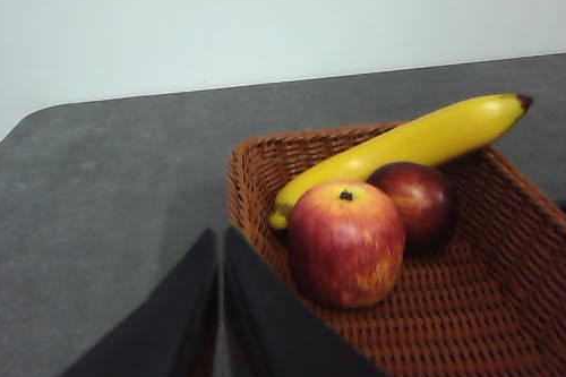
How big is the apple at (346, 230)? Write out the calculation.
Physical span ≈ 7.4 cm
Edges: (346, 181), (346, 307)
Span in pixels = 307 − 181 = 126 px
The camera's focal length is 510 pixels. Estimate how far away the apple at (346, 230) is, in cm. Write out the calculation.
Distance from the camera = focal length × physical span ÷ span in pixels = 510 × 7.4 ÷ 126 = 30.0 cm
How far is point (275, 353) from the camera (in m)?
0.072
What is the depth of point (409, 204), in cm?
33.0
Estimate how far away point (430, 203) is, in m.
0.329
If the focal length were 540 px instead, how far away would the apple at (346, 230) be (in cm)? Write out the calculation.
Distance from the camera = focal length × physical span ÷ span in pixels = 540 × 7.4 ÷ 126 = 31.7 cm
